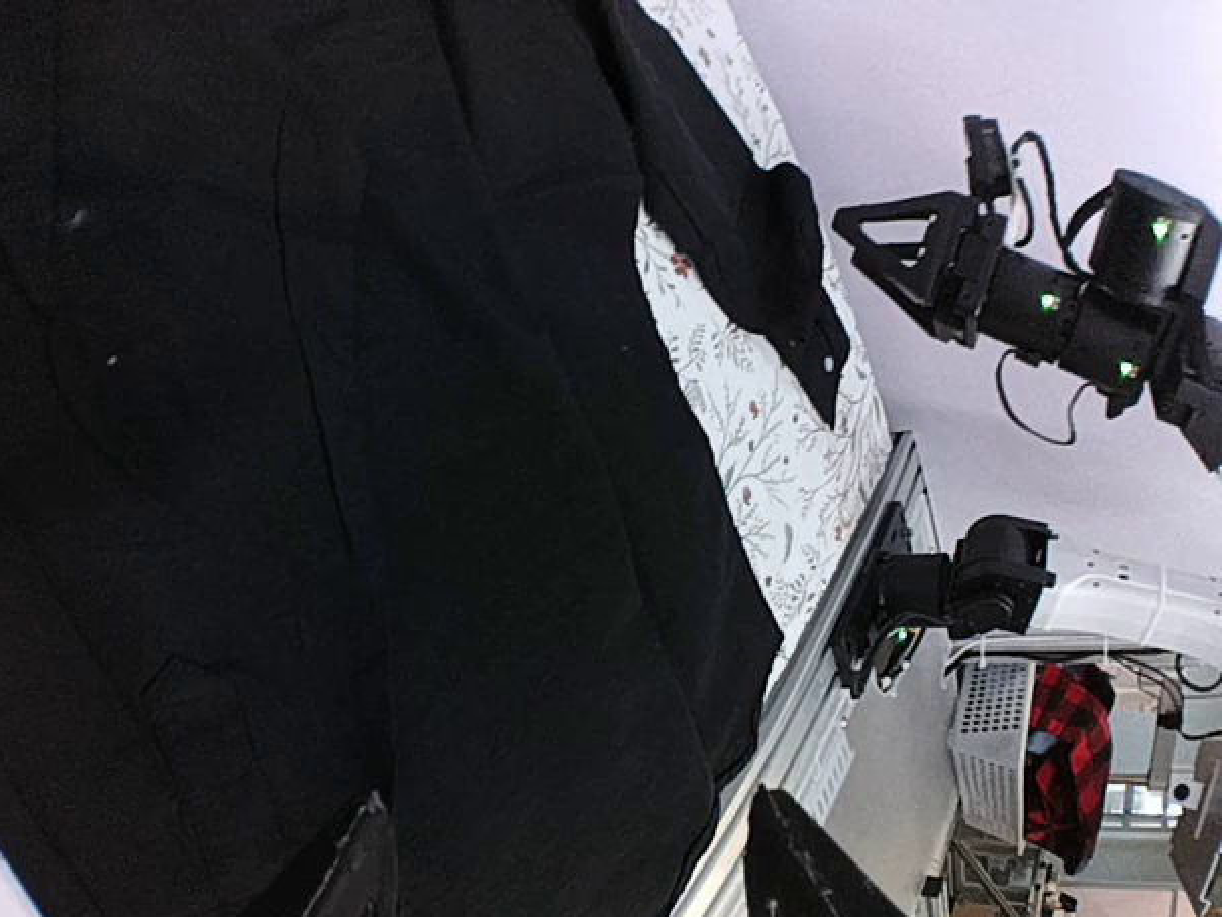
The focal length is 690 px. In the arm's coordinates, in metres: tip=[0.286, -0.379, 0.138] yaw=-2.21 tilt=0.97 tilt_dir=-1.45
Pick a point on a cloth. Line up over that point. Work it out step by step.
Cloth: at (299, 534)
Spot straight below the gripper: (255, 699)
Offset right in the image: about 0.014 m
Offset up in the image: about 0.050 m
Image right, in the arm's axes = (cos(yaw), sin(yaw)) = (cos(-2.21), sin(-2.21)) = (-0.597, -0.803)
Image up, in the arm's axes = (-sin(yaw), cos(yaw)) = (0.803, -0.597)
Move = offset right * image right + offset up * image up = 0.014 * (-0.597, -0.803) + 0.050 * (0.803, -0.597) = (0.032, -0.041) m
New position = tip + move = (0.286, -0.379) + (0.032, -0.041) = (0.318, -0.420) m
Length of the move = sqrt(0.032^2 + (-0.041)^2) = 0.052 m
Lined up already (within 0.02 m)? 0.052 >= 0.02, so no
